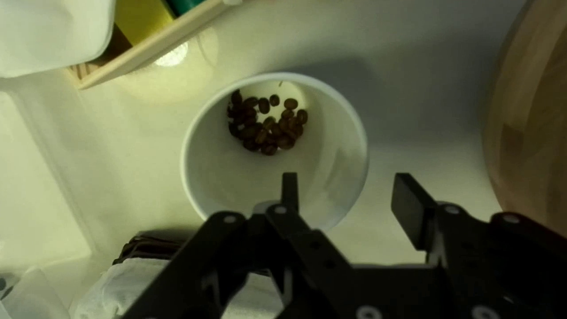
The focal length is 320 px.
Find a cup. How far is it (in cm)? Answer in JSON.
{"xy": [207, 172], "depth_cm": 18.2}
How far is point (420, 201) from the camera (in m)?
0.136
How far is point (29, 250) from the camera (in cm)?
28.5
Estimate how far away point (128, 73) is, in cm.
24.0
